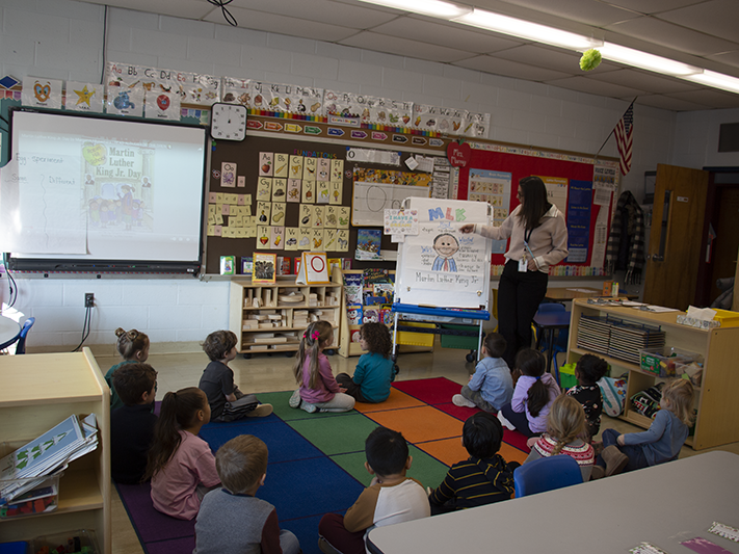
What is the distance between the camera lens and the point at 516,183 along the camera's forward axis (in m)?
6.89

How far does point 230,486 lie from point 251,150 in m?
3.97

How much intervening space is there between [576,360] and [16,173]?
483 cm

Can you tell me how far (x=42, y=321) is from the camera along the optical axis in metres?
4.85

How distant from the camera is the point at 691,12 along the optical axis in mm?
4244

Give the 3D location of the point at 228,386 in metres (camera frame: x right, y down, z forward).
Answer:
(-0.90, 0.70, 3.73)

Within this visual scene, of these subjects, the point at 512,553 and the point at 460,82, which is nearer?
the point at 512,553

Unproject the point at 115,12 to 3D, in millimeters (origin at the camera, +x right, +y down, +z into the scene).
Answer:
(-2078, -2163, 4787)

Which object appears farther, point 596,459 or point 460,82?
point 460,82

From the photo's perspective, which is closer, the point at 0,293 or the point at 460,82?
the point at 0,293

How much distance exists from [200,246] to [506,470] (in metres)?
3.76

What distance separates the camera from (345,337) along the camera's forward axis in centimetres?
585

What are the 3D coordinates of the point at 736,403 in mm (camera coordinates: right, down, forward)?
(2593, 896, 4118)

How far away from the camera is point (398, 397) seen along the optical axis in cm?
468

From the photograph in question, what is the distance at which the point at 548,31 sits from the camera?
4563 millimetres

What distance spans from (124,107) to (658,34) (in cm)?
449

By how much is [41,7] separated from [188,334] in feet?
9.58

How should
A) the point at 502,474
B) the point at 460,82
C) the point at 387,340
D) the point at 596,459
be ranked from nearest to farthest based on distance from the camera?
the point at 502,474 < the point at 596,459 < the point at 387,340 < the point at 460,82

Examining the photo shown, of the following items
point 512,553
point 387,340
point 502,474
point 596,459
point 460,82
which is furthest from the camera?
point 460,82

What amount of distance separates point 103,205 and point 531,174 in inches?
185

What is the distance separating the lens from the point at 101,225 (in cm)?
496

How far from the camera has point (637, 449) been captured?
10.4 ft

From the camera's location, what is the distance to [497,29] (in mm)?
4536
